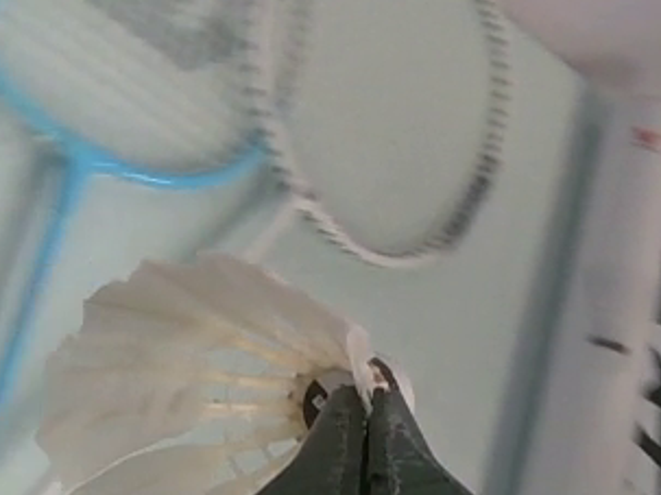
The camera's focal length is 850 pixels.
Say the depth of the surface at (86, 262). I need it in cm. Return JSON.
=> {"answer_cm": 35.2}
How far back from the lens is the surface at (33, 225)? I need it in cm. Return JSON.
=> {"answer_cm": 34.0}
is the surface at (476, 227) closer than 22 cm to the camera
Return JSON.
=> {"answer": false}
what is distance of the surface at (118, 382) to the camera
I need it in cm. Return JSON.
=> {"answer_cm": 16.1}
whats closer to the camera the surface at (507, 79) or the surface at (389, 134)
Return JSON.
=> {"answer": "surface at (389, 134)"}
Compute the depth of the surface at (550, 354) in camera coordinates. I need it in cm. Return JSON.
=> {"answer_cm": 55.5}
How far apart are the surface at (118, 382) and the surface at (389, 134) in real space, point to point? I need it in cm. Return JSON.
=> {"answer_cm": 35.0}
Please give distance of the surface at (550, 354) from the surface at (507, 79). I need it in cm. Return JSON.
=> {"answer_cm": 18.8}
